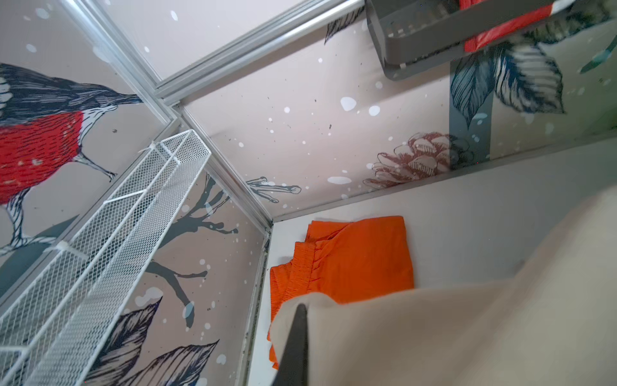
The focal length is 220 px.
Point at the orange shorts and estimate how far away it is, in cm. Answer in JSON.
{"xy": [350, 261], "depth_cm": 46.9}
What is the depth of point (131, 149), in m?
0.39
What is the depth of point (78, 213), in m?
0.30
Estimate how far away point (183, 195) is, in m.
0.34
